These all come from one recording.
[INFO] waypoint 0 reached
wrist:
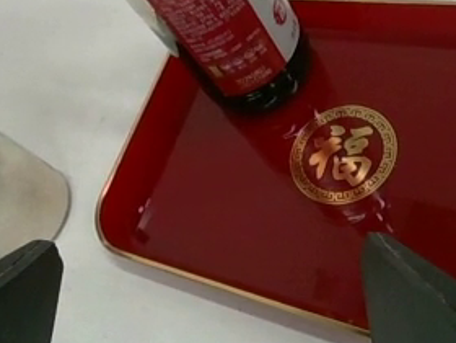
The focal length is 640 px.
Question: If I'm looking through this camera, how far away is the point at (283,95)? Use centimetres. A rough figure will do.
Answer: 34

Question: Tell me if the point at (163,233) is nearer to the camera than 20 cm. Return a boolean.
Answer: False

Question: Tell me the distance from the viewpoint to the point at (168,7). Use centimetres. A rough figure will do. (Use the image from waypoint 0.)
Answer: 27

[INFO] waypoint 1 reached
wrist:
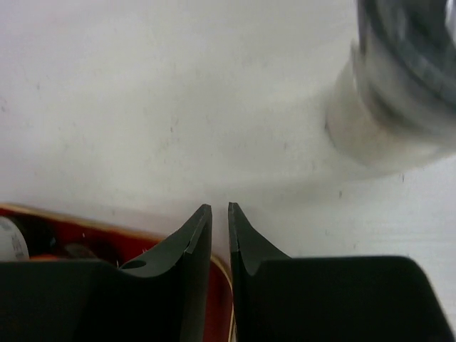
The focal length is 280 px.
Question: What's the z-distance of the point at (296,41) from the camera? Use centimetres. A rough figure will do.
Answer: 17

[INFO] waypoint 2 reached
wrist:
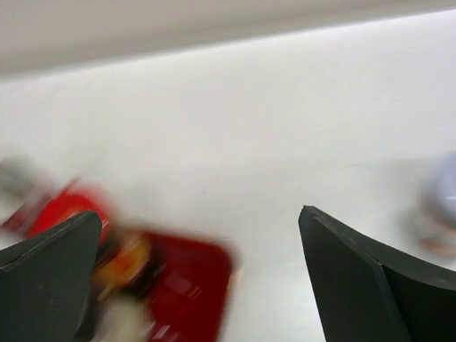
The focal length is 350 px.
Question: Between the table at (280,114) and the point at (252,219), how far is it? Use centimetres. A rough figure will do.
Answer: 15

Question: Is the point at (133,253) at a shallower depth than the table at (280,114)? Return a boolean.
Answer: True

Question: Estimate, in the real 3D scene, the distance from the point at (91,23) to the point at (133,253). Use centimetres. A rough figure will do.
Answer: 42

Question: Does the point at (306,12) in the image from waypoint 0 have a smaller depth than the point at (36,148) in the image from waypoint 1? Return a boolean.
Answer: False

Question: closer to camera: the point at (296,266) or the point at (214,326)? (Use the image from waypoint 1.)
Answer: point at (296,266)

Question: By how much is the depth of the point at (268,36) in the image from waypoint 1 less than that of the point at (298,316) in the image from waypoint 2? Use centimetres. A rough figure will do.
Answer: 16

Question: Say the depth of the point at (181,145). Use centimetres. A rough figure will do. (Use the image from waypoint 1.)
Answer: 19

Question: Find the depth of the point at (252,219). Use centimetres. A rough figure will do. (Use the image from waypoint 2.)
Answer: 39

